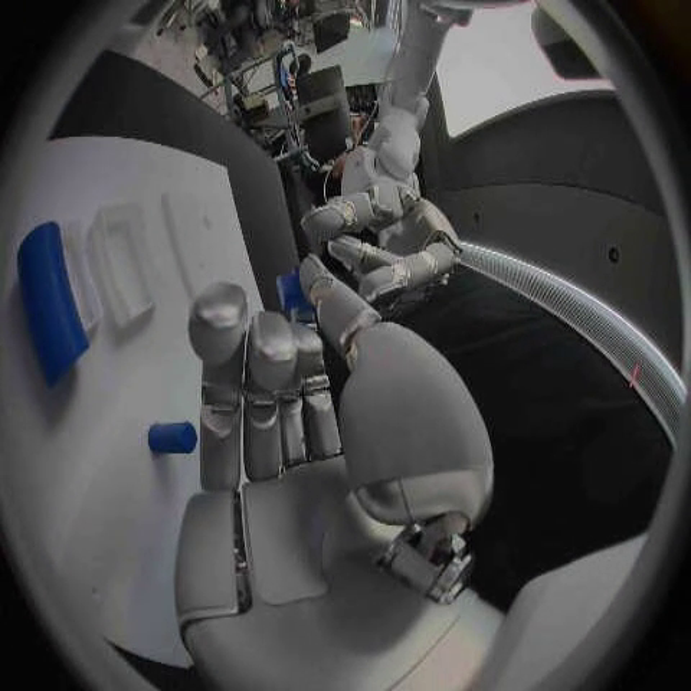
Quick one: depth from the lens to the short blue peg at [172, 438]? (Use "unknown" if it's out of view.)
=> approximately 9.1 cm
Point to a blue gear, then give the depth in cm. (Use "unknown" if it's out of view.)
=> unknown
